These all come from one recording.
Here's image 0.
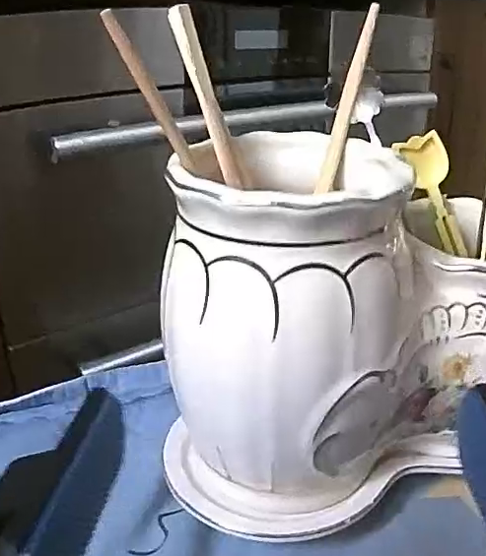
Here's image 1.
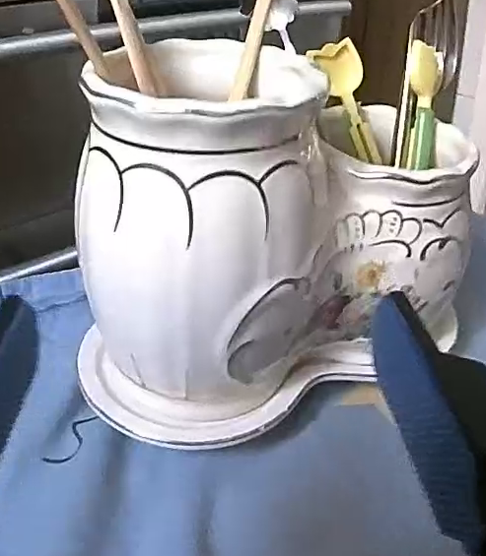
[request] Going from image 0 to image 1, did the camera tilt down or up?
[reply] down
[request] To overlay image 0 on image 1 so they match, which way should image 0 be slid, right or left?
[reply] left
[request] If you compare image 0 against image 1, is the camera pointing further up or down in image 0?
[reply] up
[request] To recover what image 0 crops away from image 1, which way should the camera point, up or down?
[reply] down
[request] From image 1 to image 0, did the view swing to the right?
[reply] no
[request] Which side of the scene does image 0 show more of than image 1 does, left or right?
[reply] left
